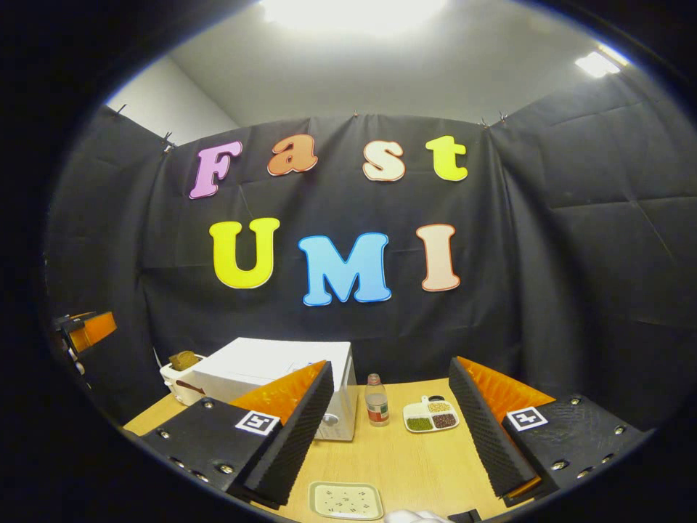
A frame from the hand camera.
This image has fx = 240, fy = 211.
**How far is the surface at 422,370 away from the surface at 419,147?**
111.3 centimeters

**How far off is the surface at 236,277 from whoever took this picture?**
90.7 centimeters

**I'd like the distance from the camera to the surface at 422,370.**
83.4 centimeters

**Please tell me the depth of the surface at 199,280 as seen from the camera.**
91.1 centimeters

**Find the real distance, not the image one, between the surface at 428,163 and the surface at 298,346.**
96.0 centimeters

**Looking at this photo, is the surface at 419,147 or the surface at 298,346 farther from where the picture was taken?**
The surface at 419,147

